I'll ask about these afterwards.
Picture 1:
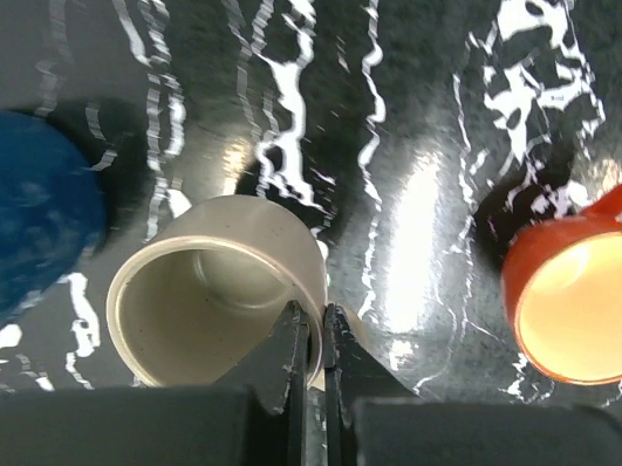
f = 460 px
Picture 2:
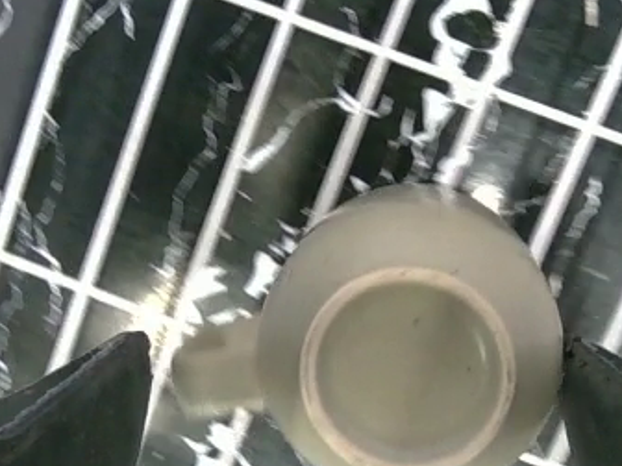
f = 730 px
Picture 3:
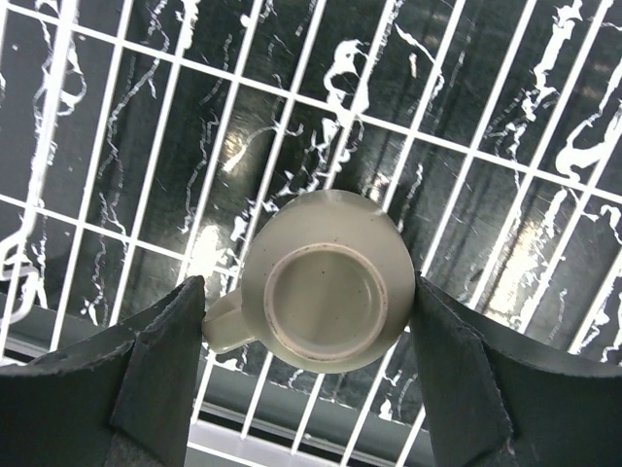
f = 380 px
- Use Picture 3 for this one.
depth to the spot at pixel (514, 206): 0.207 m
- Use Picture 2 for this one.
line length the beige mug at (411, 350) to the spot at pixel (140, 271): 0.132 m
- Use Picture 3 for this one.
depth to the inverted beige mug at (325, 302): 0.119 m
